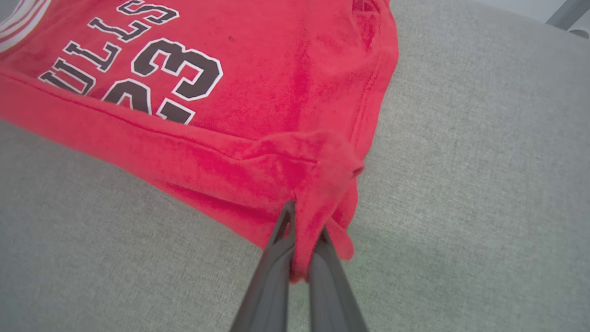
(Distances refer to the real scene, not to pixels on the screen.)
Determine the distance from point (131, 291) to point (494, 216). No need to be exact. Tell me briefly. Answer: ~26 cm
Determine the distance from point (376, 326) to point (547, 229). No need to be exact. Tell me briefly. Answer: ~14 cm
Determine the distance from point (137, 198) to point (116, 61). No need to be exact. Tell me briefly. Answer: ~12 cm
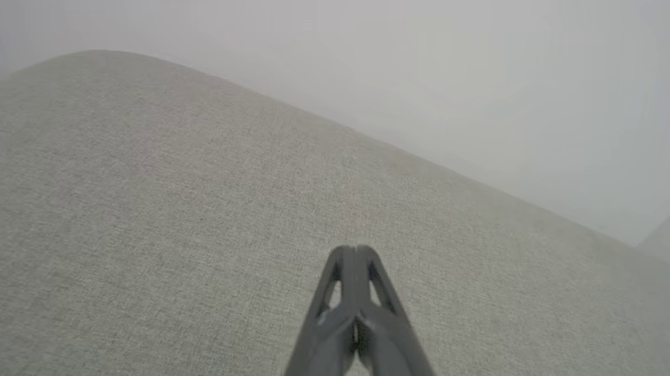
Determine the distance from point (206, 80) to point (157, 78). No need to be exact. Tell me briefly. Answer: ~5 cm
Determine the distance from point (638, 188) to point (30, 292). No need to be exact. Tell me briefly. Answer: ~91 cm
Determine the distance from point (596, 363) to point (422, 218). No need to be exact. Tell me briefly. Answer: ~16 cm
